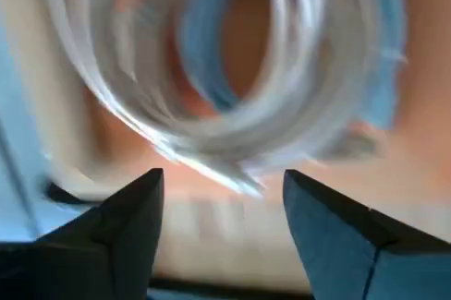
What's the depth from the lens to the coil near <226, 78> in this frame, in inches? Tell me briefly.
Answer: I'd estimate 8.7 in.
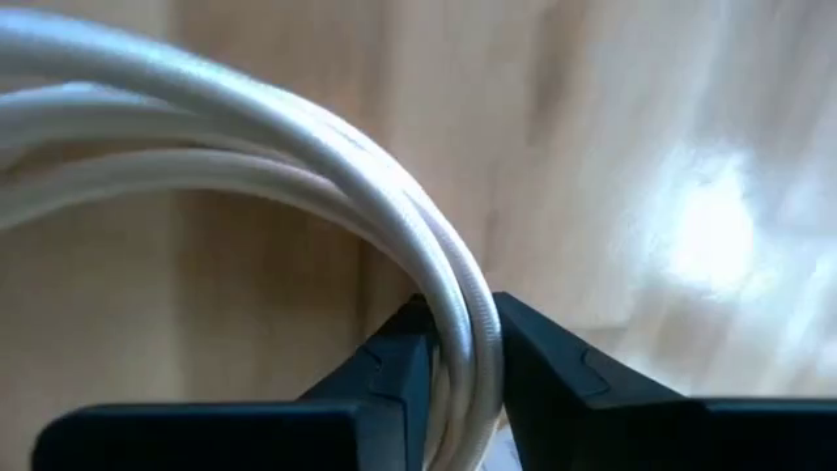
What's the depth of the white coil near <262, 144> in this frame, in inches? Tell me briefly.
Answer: I'd estimate 2.9 in.
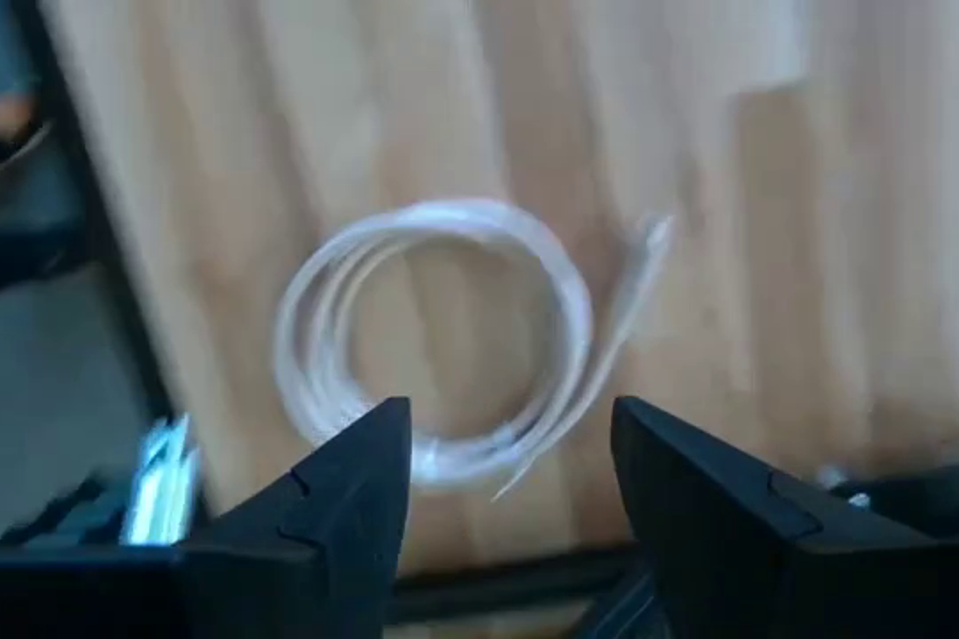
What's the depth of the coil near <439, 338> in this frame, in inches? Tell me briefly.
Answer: I'd estimate 10.9 in.
